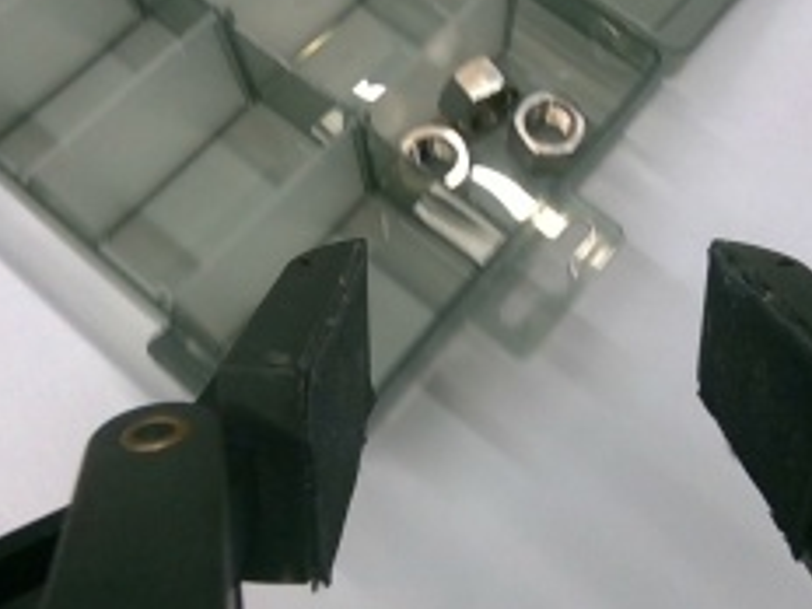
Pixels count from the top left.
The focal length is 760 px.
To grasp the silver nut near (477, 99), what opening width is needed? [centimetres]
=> Around 2.0 cm, I'd say.
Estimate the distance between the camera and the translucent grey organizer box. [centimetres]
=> Depth: 21.6 cm.
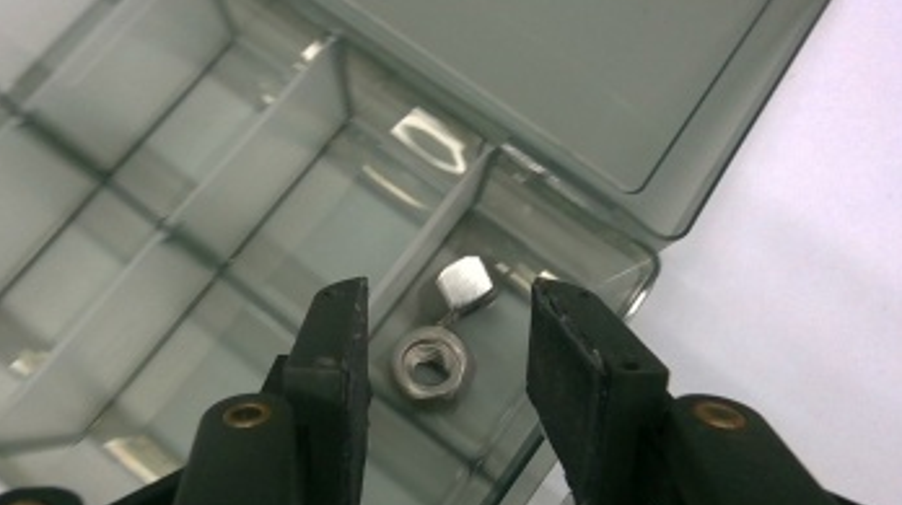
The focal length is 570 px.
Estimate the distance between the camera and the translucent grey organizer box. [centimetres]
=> Depth: 17.7 cm.
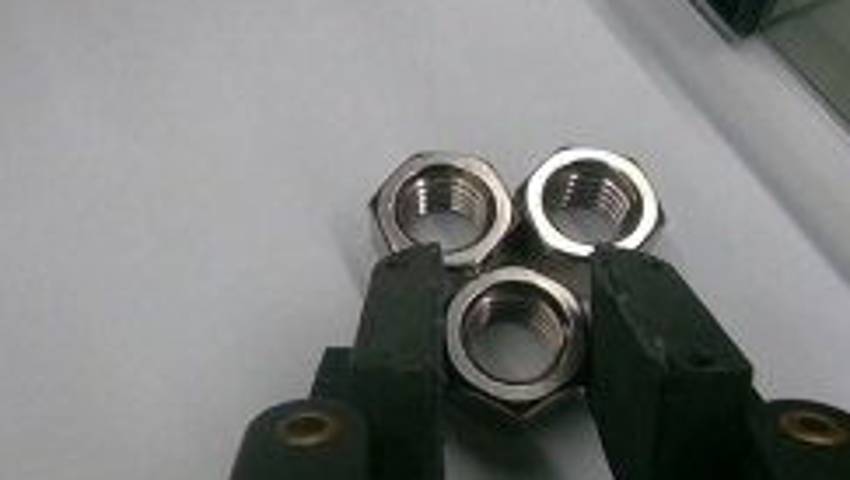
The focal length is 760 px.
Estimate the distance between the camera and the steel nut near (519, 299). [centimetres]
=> Depth: 9.8 cm.
